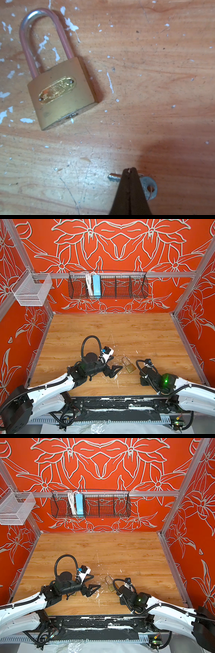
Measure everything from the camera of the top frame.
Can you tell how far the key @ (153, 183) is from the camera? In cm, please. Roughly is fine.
11 cm
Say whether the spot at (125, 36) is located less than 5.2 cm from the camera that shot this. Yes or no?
No
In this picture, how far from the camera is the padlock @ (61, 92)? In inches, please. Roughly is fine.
5 in
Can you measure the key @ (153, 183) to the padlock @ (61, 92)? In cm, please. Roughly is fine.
11 cm
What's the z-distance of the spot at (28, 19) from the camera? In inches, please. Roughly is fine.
6 in
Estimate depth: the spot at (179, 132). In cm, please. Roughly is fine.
10 cm
